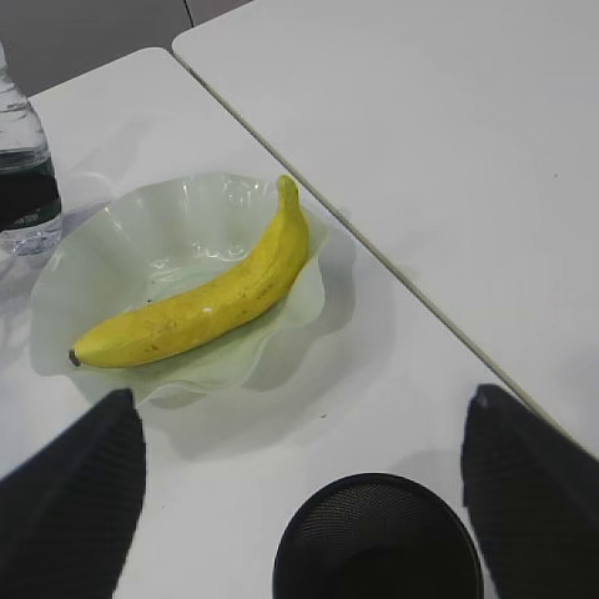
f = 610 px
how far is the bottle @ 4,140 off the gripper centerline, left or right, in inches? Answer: Left 8.8in.
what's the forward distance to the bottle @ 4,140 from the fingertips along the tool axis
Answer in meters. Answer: 0.389m.
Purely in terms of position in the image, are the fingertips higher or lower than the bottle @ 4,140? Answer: Lower.
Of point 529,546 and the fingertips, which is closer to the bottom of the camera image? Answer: Point 529,546.
